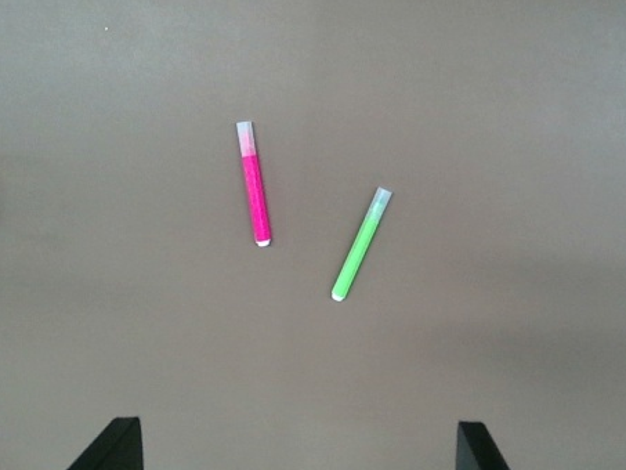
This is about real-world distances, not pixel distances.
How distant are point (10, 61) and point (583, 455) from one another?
30.66 inches

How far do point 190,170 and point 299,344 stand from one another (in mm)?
229

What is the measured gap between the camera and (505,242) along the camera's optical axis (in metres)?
0.570

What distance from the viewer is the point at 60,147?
588 millimetres

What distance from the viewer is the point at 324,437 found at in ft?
2.083

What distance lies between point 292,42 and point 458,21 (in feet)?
0.552

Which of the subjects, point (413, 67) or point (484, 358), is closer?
point (413, 67)

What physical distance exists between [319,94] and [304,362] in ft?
0.983

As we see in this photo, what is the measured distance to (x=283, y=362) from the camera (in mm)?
619

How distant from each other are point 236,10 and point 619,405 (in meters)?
0.609

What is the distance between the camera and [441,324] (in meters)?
0.595

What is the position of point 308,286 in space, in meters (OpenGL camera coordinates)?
(-0.004, -0.058, -0.598)

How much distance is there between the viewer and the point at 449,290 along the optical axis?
0.586 metres

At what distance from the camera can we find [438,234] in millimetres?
574

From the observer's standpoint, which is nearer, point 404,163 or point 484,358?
point 404,163

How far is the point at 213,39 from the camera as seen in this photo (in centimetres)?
55.2

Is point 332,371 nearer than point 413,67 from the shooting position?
No

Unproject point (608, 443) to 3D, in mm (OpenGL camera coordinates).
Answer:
(350, -246, -608)

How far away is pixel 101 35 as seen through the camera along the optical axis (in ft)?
1.839

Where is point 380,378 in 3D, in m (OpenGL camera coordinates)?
(0.079, -0.166, -0.614)

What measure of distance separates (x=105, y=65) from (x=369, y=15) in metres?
0.277
